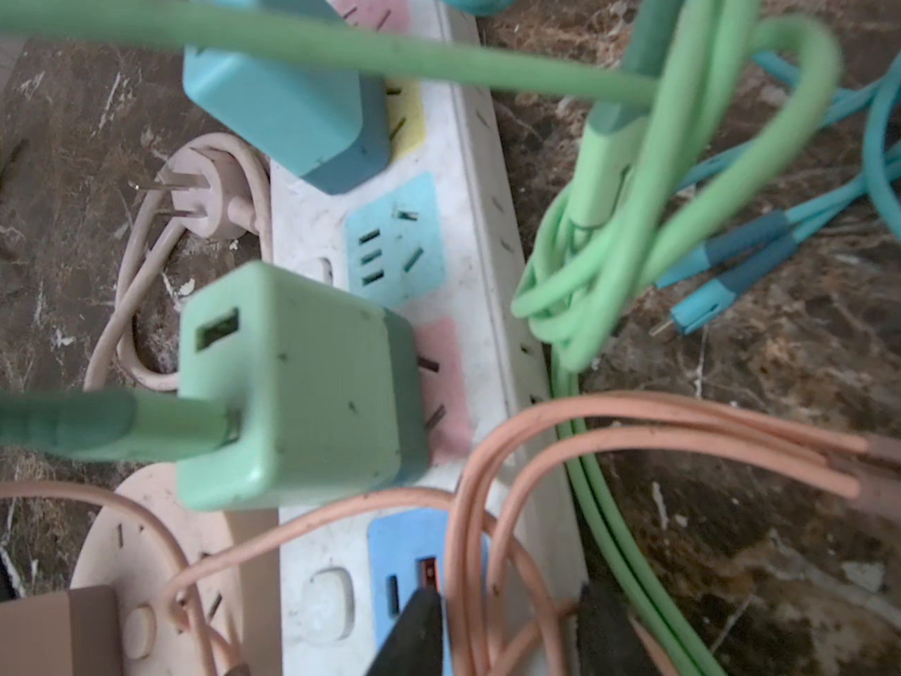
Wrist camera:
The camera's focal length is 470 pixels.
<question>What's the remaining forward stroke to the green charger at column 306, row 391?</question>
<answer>1 cm</answer>
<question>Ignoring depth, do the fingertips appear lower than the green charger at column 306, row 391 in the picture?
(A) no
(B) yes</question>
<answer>B</answer>
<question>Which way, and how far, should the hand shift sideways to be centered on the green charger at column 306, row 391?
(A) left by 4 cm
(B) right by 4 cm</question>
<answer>A</answer>
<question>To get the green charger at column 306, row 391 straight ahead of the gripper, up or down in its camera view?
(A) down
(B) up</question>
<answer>B</answer>
